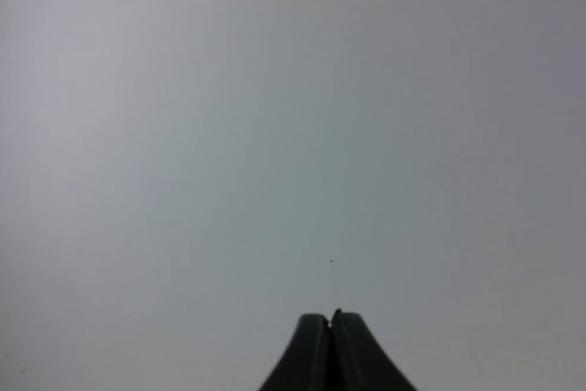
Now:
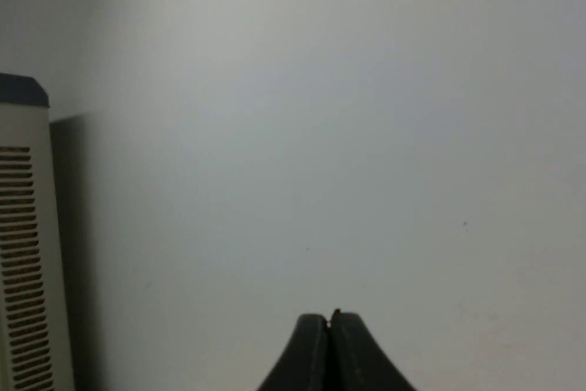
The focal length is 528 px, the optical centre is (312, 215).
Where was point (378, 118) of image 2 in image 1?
[241, 177]
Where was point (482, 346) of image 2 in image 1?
hidden
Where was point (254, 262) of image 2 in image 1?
[139, 332]
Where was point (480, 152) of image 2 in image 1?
[335, 200]
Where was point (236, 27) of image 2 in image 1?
[90, 101]
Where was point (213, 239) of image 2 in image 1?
[94, 314]
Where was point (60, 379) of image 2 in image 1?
out of view
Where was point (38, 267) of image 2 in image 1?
out of view
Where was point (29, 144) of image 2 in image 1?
out of view
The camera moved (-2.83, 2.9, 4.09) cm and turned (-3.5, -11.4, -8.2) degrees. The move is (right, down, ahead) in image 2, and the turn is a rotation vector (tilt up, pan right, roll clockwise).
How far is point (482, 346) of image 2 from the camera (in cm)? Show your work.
In image 1: hidden, so can't triangulate
Estimated depth: about 69.0 cm
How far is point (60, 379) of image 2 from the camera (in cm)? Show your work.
In image 1: out of view, so can't triangulate
Estimated depth: about 108.4 cm
